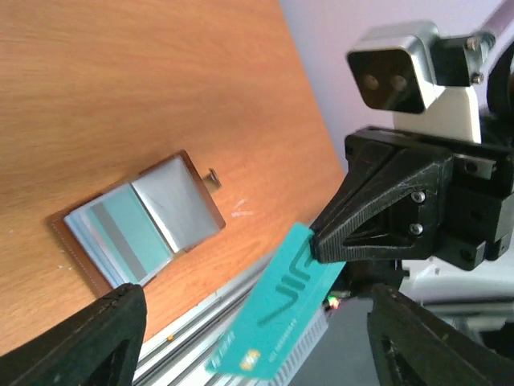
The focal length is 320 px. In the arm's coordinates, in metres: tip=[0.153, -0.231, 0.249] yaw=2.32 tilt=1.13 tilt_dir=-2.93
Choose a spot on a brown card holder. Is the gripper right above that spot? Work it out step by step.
Brown card holder: at (93, 277)
Where the gripper would land: (29, 319)
Gap right in the picture ≈ 0.038 m
Gap up in the picture ≈ 0.037 m
Picture right, in the arm's axes = (cos(yaw), sin(yaw)) = (cos(2.32), sin(2.32)) = (-0.681, 0.732)
Picture up, in the arm's axes = (-sin(yaw), cos(yaw)) = (-0.732, -0.681)
Move = gap right × picture right + gap up × picture up = 0.038 × (-0.681, 0.732) + 0.037 × (-0.732, -0.681) = (-0.053, 0.003) m
Goal = tip + move = (0.153, -0.231) + (-0.053, 0.003) = (0.100, -0.228) m
Length of the move = √((-0.053)² + 0.003²) = 0.053 m
Lined up (within 0.02 m)? 0.053 ≥ 0.02, so no
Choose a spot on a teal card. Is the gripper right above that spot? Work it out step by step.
Teal card: at (286, 297)
Where the gripper would land: (29, 319)
Gap right in the picture ≈ 0.065 m
Gap up in the picture ≈ 0.010 m
Picture right, in the arm's axes = (cos(yaw), sin(yaw)) = (cos(2.32), sin(2.32)) = (-0.681, 0.732)
Picture up, in the arm's axes = (-sin(yaw), cos(yaw)) = (-0.732, -0.681)
Move = gap right × picture right + gap up × picture up = 0.065 × (-0.681, 0.732) + 0.010 × (-0.732, -0.681) = (-0.052, 0.041) m
Goal = tip + move = (0.153, -0.231) + (-0.052, 0.041) = (0.101, -0.190) m
Length of the move = √((-0.052)² + 0.041²) = 0.066 m
Lined up (within 0.02 m)? 0.066 ≥ 0.02, so no
